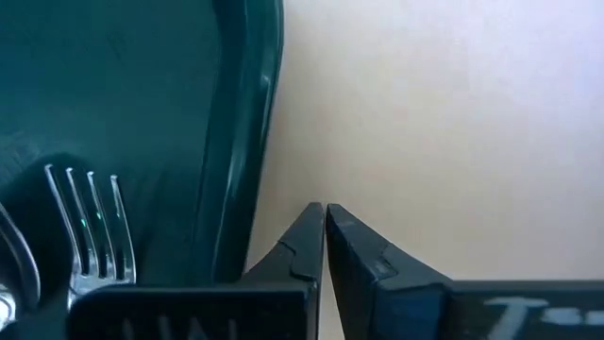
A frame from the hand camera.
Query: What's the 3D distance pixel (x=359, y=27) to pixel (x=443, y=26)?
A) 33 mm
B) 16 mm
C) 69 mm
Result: A
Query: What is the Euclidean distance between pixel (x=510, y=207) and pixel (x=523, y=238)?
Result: 15 mm
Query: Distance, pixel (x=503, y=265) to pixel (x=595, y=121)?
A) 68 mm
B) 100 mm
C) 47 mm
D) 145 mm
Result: A
